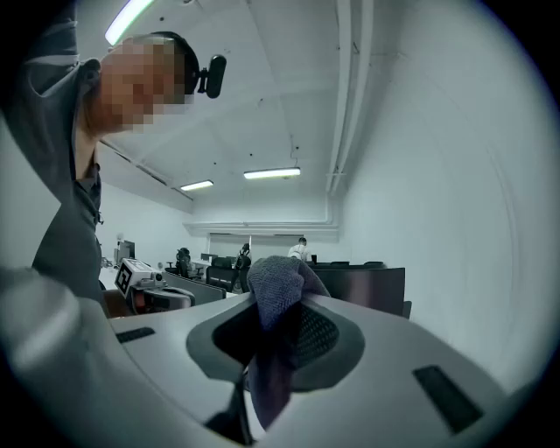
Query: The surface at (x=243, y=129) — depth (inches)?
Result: 84.0 inches
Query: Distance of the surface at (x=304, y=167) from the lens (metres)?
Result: 3.108 metres
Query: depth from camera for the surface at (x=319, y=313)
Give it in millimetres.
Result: 67 millimetres
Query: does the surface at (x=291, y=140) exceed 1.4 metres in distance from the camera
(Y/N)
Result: Y
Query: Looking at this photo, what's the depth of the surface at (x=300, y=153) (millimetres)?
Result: 2693 millimetres
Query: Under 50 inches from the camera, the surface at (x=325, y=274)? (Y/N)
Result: Y
